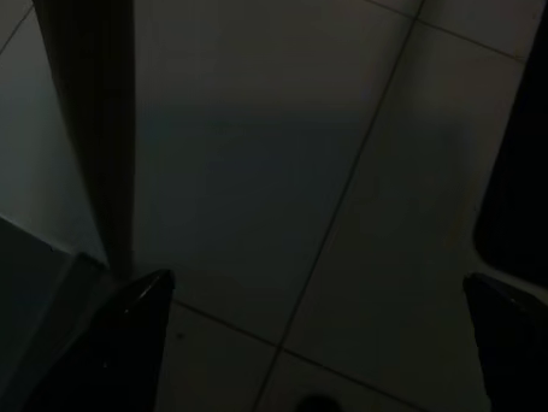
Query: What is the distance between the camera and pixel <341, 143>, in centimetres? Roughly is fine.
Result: ~76 centimetres.
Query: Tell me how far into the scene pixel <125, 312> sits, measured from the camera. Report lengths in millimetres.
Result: ~88 millimetres.
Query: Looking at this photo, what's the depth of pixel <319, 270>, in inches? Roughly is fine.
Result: ~27 inches.
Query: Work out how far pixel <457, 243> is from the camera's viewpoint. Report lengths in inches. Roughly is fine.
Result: ~28 inches.
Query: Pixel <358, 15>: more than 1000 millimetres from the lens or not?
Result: No.
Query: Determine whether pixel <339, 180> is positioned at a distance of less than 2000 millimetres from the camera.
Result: Yes.
